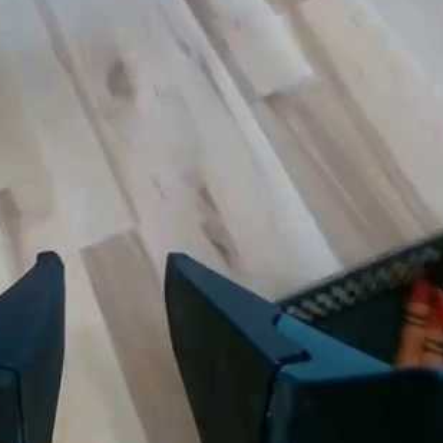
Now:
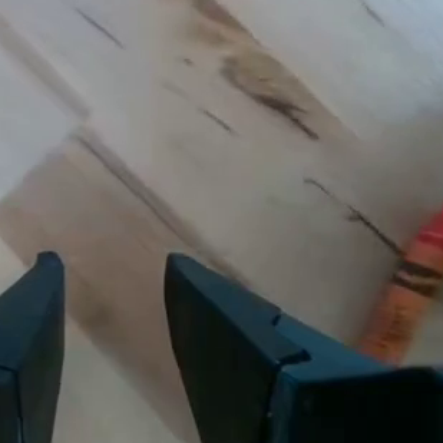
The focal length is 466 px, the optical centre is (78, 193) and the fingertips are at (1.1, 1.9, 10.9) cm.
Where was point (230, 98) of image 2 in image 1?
[201, 238]
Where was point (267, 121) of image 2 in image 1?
[214, 253]
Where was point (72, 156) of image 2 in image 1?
[127, 240]
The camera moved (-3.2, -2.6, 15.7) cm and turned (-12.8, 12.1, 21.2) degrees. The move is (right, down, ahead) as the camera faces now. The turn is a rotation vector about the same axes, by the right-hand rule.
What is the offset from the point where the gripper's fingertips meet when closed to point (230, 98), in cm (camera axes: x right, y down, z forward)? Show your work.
Match in image 1: (201, 238)
Lens distortion: small
Without the rotation = (201, 238) rotated by (12.8, -12.1, -21.2) degrees = (91, 107)
Shift in x = 91 − 230 = -139 px
Pixels from centre = 91 − 78 = 13 px
Depth = (focal length × move right − pixels from centre × move ahead) ÷ shift = (466 × (-3.2) − 13 × 15.7) ÷ (-139) = (-1491.2 − 204.1) ÷ (-139) = -1695.3 ÷ (-139) = 12.2 cm
Right of the camera = (x − centre x) × depth ÷ focal length = (230 − 78) × 12.2 ÷ 466 = 4.0 cm
Down from the camera = (y − centre y) × depth ÷ focal length = (98 − 193) × 12.2 ÷ 466 = -2.5 cm
From the fingertips = (right, down, depth) − fingertips = (4.0, -2.5, 12.2) − (1.1, 1.9, 10.9) = (2.9, -4.4, 1.3) cm
Between the fingers? no
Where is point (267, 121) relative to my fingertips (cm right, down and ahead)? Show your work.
Match in image 1: (214, 253)
Lens distortion: small
Without the rotation = (214, 253) rotated by (12.8, -12.1, -21.2) degrees = (107, 116)
Shift in x = 107 − 267 = -160 px
Pixels from centre = 107 − 78 = 29 px
Depth = (focal length × move right − pixels from centre × move ahead) ÷ shift = (466 × (-3.2) − 29 × 15.7) ÷ (-160) = (-1491.2 − 455.3) ÷ (-160) = -1946.5 ÷ (-160) = 12.2 cm
Right of the camera = (x − centre x) × depth ÷ focal length = (267 − 78) × 12.2 ÷ 466 = 4.9 cm
Down from the camera = (y − centre y) × depth ÷ focal length = (121 − 193) × 12.2 ÷ 466 = -1.9 cm
From the fingertips = (right, down, depth) − fingertips = (4.9, -1.9, 12.2) − (1.1, 1.9, 10.9) = (3.8, -3.8, 1.3) cm
Between the fingers? no
